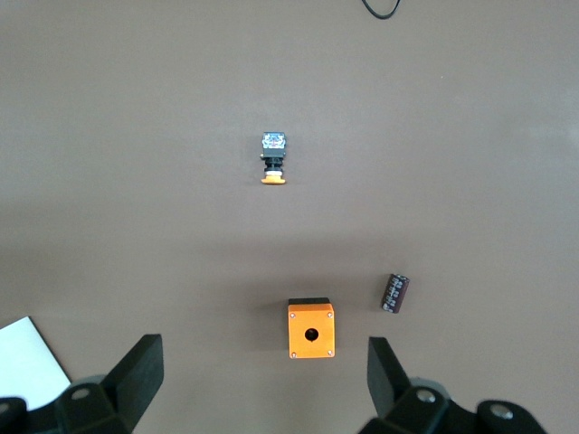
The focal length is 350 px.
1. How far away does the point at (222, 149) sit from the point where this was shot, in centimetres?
57.8 cm
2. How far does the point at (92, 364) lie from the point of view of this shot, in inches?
24.3 in
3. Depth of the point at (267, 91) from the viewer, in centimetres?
56.8 cm
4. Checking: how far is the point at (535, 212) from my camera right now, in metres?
0.596 m
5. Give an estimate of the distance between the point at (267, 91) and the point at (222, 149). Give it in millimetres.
120 mm
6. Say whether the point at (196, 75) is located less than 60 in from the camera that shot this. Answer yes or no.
yes
